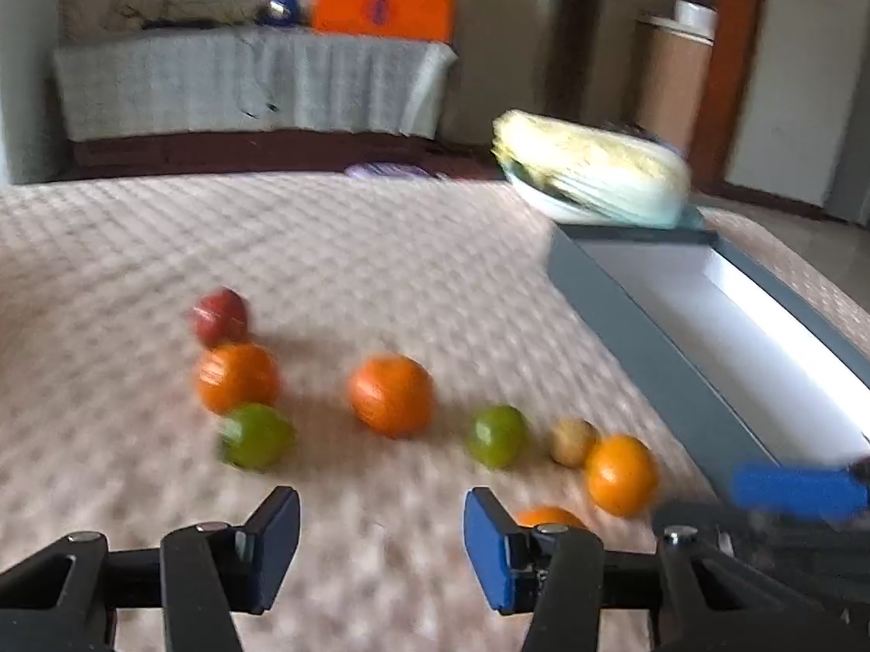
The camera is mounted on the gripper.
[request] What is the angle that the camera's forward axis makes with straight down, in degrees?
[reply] 58°
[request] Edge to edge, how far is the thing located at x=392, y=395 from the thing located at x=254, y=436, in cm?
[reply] 3.1 centimetres
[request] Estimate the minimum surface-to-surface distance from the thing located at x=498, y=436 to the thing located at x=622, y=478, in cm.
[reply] 2.9 centimetres
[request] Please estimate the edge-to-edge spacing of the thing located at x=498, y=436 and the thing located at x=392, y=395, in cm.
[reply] 1.9 centimetres
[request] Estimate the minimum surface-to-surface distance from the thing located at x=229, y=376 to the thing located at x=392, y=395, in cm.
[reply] 3.4 centimetres
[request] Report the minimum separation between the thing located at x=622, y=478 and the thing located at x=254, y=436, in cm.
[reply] 12.8 centimetres
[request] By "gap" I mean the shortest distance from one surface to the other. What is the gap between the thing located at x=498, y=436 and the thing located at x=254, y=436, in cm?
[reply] 7.7 centimetres
